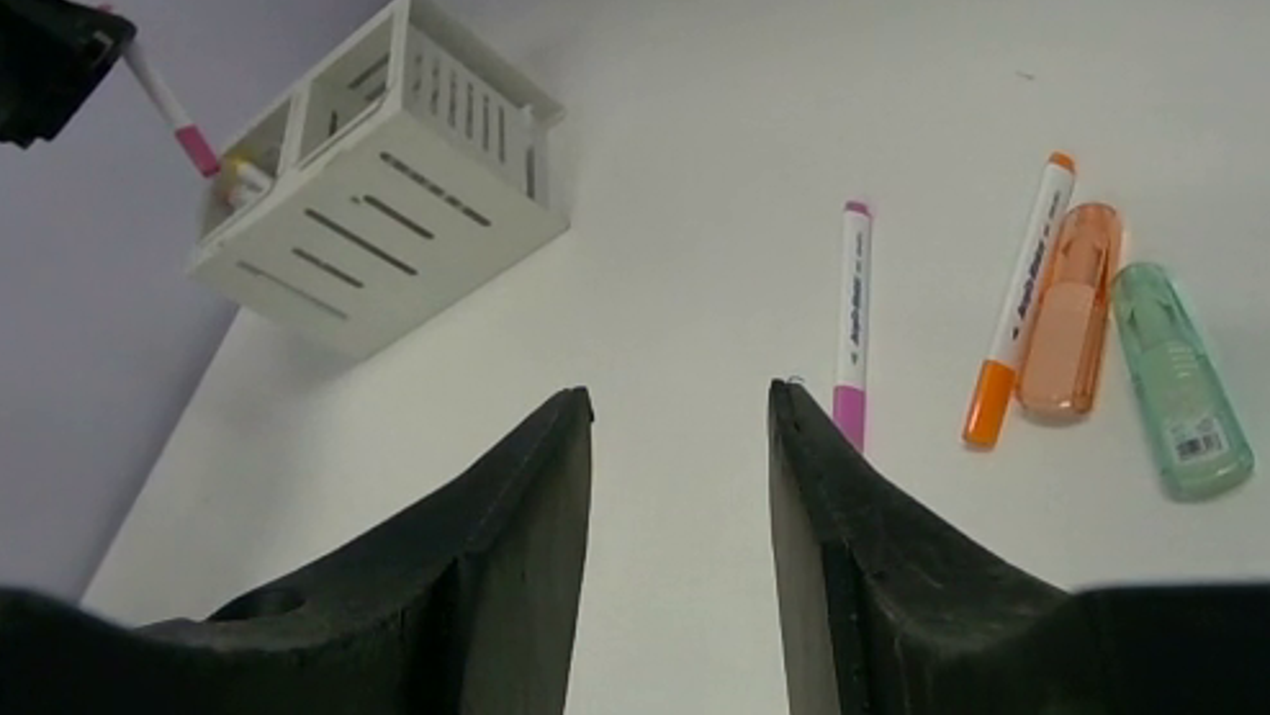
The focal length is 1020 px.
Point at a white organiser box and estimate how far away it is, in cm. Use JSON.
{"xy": [404, 153], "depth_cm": 54.1}
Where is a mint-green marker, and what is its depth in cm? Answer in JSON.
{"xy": [1204, 453], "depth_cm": 30.8}
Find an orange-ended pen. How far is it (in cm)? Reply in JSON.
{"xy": [998, 371], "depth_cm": 37.3}
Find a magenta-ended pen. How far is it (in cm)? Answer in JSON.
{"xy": [849, 381], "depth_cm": 41.8}
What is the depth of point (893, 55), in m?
0.500
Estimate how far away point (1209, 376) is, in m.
0.320
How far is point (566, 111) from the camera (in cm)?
66.1
